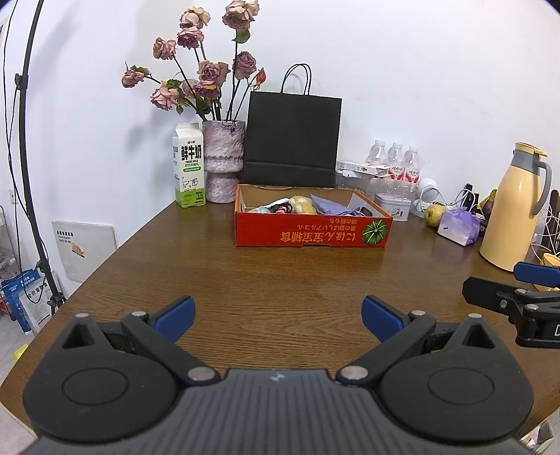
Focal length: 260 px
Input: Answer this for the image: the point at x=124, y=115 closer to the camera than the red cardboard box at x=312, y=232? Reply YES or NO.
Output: NO.
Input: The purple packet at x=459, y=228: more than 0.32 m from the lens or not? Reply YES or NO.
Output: YES.
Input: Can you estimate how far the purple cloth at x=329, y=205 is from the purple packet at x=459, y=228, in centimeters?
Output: 37.6
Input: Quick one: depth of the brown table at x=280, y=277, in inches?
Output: 16.5
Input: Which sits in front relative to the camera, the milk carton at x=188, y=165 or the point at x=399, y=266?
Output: point at x=399, y=266
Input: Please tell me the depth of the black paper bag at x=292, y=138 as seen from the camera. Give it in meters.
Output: 0.674
